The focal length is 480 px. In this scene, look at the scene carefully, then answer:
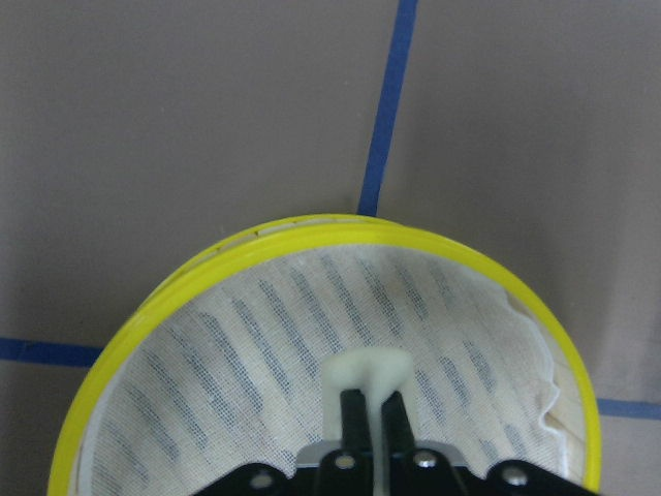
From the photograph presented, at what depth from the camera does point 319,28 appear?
22.4cm

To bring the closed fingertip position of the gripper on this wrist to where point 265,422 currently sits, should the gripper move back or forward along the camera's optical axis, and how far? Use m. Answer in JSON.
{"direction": "forward", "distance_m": 0.032}

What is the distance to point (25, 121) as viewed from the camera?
202 mm

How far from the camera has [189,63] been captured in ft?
0.701

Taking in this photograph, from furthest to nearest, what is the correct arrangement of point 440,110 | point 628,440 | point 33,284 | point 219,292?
point 628,440
point 440,110
point 33,284
point 219,292

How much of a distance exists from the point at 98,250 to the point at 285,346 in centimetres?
9.6

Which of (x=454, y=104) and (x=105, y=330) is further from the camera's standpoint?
(x=454, y=104)

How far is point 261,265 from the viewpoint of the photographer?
187 millimetres

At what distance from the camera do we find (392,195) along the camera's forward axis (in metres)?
0.240

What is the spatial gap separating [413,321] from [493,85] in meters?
0.133

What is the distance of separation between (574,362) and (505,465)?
11.8cm

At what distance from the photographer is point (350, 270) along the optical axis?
191mm

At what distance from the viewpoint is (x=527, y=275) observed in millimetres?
261

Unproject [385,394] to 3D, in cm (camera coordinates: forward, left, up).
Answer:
(14.8, -1.6, -4.5)

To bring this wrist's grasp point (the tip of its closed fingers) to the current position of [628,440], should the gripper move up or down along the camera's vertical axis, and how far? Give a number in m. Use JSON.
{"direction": "down", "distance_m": 0.058}

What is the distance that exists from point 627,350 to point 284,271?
0.219 meters

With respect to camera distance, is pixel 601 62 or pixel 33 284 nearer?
pixel 33 284

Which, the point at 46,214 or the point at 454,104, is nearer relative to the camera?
the point at 46,214

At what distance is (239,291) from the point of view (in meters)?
0.189

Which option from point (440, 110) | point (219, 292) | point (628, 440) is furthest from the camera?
point (628, 440)

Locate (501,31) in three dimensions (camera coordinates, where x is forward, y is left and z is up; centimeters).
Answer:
(24.3, -8.5, 11.0)

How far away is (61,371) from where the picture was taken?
21.5 cm

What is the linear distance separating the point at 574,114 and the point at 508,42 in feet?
0.175

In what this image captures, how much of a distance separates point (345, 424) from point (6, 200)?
0.174m

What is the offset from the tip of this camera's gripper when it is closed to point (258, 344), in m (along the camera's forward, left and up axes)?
(0.031, 0.042, 0.019)

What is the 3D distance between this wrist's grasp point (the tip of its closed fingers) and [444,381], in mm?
57

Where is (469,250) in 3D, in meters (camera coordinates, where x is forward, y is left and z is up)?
(0.190, -0.053, -0.001)
